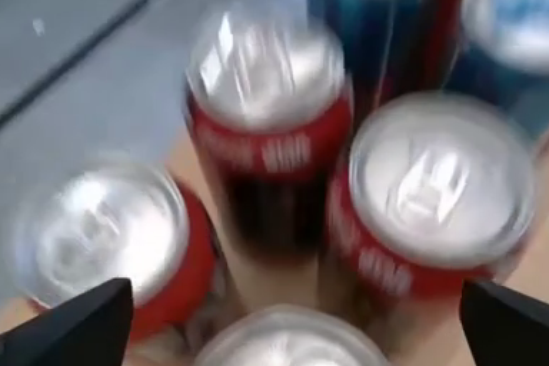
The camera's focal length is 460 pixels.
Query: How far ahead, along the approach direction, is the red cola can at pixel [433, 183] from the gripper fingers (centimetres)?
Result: Approx. 2.7cm
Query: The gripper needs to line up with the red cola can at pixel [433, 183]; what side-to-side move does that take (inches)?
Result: Right: 1.6in
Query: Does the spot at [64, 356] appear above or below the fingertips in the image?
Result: Below
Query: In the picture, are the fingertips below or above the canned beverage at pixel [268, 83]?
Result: Below
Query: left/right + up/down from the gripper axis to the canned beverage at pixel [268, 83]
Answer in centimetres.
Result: Left: 0.4cm, up: 4.5cm
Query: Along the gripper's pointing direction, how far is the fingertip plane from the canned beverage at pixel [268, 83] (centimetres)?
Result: Approx. 5.7cm
